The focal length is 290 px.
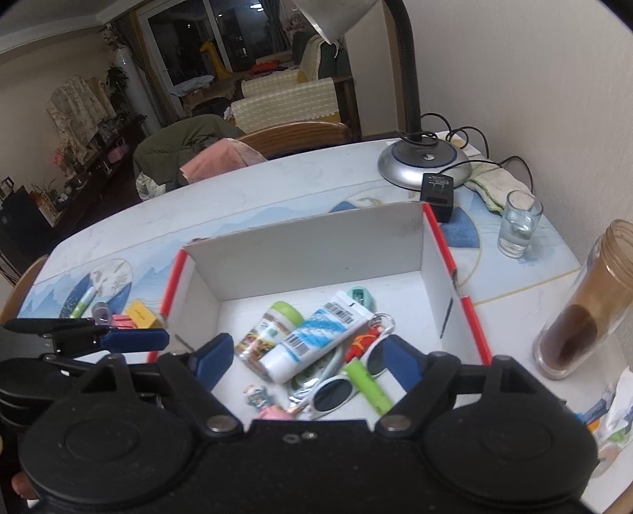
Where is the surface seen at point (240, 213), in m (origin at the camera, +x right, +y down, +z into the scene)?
(-0.131, -0.107, 0.534)

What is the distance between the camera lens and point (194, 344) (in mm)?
311

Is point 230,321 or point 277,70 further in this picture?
point 277,70

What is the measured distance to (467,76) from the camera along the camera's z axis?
52.8 cm

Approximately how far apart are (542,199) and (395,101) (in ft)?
6.062

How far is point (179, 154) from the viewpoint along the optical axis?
45.49 inches

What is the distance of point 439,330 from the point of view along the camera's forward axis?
295 millimetres

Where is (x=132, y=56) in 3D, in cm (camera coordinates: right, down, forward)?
(-280.6, -336.8, 304.5)

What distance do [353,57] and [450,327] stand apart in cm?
201.9

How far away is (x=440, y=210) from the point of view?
394 millimetres

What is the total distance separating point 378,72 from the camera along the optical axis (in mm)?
1693

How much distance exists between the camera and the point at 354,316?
0.308 meters

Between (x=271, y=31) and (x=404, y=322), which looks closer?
(x=404, y=322)

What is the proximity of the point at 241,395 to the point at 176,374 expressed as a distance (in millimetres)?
259

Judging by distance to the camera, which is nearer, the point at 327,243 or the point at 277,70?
the point at 327,243

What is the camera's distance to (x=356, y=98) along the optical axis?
1830 millimetres

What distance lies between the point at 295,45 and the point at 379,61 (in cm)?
247.3

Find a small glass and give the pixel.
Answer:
(518, 223)

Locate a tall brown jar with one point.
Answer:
[586, 311]
